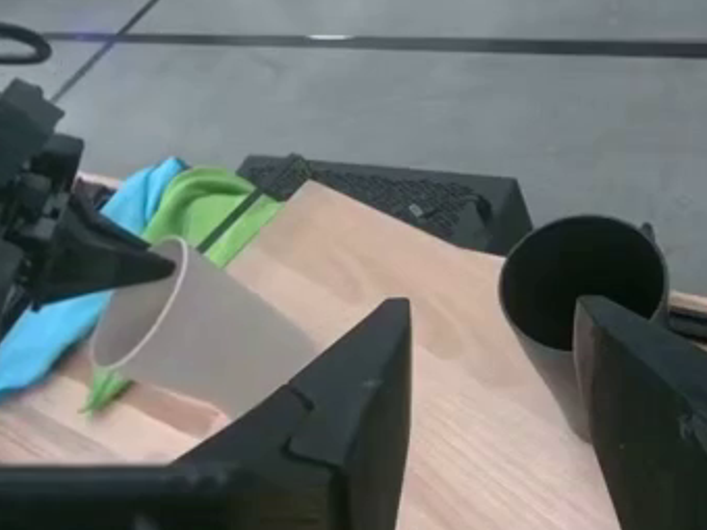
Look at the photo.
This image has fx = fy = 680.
Question: fingertips to the beige tumbler located at x=192, y=337 under 20 inches? Answer in JSON.
Answer: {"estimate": true}

Question: How far does the arm still need to advance before the fingertips are even with the black cup located at x=585, y=254? Answer in inches. Answer in JSON.
Answer: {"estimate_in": 8.5}

Question: With respect to the gripper, is the black cup located at x=585, y=254 located on the left or on the right? Answer in JSON.
Answer: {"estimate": "right"}

